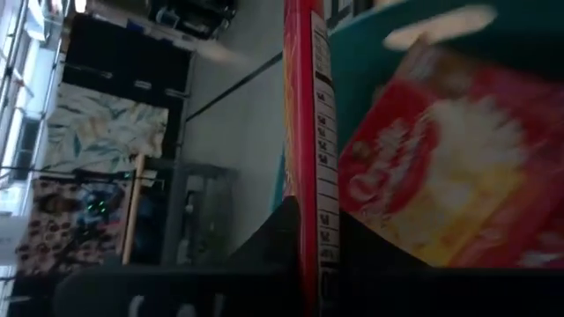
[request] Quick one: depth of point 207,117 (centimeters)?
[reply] 339cm.
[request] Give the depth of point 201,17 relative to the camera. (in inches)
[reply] 134in.
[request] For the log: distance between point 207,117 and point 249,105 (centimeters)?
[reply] 109cm.
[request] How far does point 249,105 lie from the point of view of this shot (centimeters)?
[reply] 249cm.
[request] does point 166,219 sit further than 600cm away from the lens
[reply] No.
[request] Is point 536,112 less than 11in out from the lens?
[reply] Yes.
